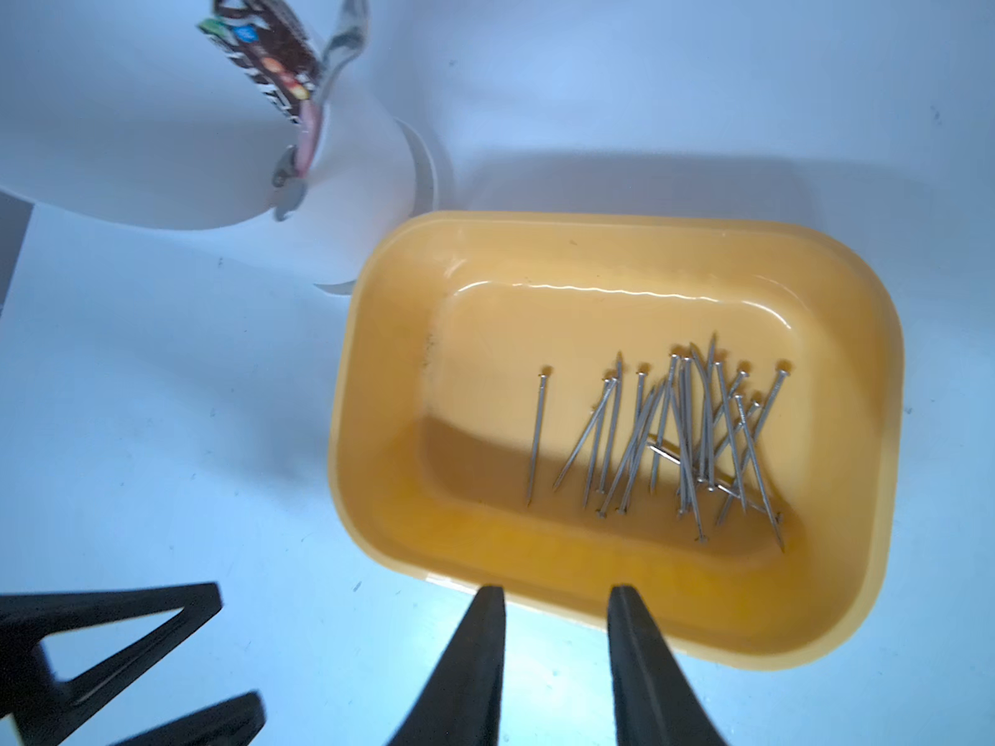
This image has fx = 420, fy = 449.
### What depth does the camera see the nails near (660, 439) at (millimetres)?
The estimated depth of the nails near (660, 439) from the camera is 229 mm.

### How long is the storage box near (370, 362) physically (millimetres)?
The overall length of the storage box near (370, 362) works out to 240 mm.

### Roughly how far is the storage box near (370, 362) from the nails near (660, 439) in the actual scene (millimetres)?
The storage box near (370, 362) and the nails near (660, 439) sit about 161 mm from each other.

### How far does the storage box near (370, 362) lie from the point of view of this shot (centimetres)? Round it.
The storage box near (370, 362) is at a depth of 22 cm.

